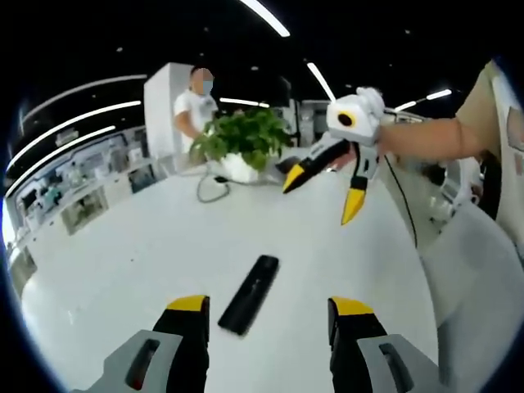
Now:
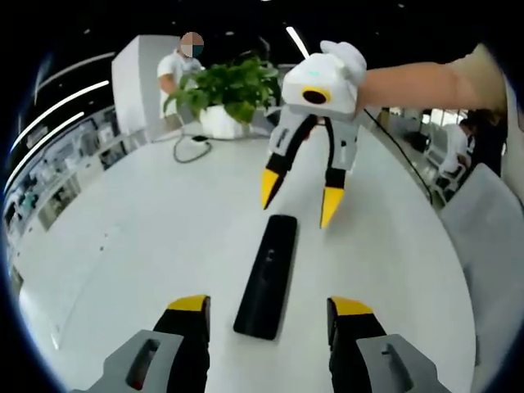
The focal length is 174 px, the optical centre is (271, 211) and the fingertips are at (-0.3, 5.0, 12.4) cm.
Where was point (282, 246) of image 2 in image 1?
[265, 277]
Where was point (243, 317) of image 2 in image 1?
[227, 316]
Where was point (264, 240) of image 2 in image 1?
[254, 270]
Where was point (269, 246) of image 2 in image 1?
[257, 277]
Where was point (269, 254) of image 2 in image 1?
[256, 280]
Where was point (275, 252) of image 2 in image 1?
[260, 280]
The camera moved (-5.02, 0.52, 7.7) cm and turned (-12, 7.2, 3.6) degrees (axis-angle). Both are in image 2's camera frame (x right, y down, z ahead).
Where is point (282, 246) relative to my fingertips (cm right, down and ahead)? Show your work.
Match in image 1: (265, 277)
Lens distortion: small
Without the rotation = (265, 277) rotated by (12, -7.2, -3.6) degrees = (247, 239)
Disparity in x = 247 - 282 = -35 px
Pixels from centre = 247 - 271 = -24 px
Depth = (focal length * move right - pixels from centre * move ahead) / disparity = (174 * (-5.02) - (-24) * 7.7) / (-35) = (-873.48 - (-184.8)) / (-35) = -688.68 / (-35) = 19.7 cm
Right of the camera = (x - centre x) * depth / focal length = (282 - 271) * 19.7 / 174 = 1.2 cm
Down from the camera = (y - centre y) * depth / focal length = (246 - 211) * 19.7 / 174 = 4.0 cm
From the fingertips = (right, down, depth) - fingertips = (1.2, 4.0, 19.7) - (-0.3, 5.0, 12.4) = (1.5, -1.0, 7.3) cm
Between the fingers? no
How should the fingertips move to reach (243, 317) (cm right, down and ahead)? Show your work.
Match in image 1: (227, 316)
Lens distortion: too large to triangulate
Estimated depth ≈ 13.1 cm
Right of the camera ≈ -2.4 cm
Down from the camera ≈ 9.2 cm
From the fingertips = (right, down, depth) - fingertips = (-2.4, 9.2, 13.1) - (-0.3, 5.0, 12.4) = (-2.1, 4.2, 0.7) cm
Between the fingers? no
